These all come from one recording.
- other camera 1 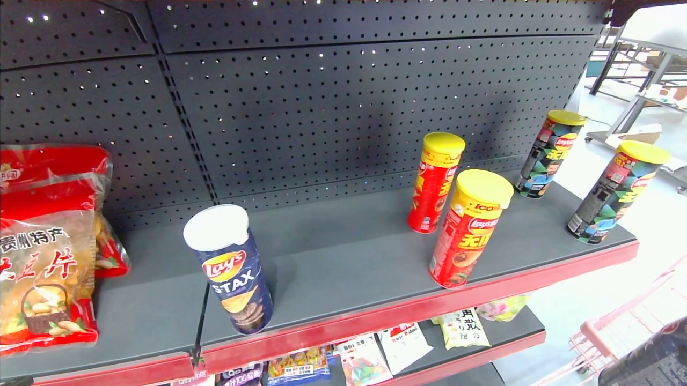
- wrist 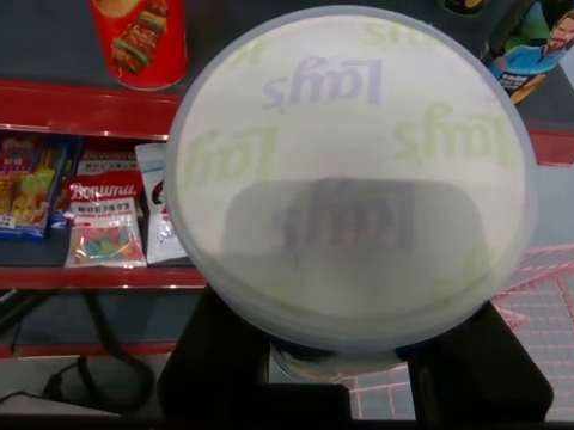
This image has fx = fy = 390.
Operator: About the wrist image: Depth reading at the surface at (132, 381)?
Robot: 1020 millimetres
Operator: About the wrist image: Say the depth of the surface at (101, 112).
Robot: 330 millimetres
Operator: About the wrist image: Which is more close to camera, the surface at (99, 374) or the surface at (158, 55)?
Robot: the surface at (158, 55)
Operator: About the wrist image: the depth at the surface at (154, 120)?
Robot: 338 millimetres
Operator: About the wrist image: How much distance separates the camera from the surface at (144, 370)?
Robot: 1025 millimetres
